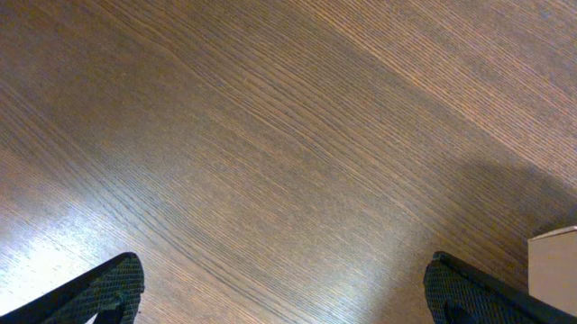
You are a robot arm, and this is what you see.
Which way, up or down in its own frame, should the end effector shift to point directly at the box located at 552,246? down
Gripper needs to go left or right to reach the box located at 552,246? right
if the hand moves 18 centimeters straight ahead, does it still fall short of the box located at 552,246 no
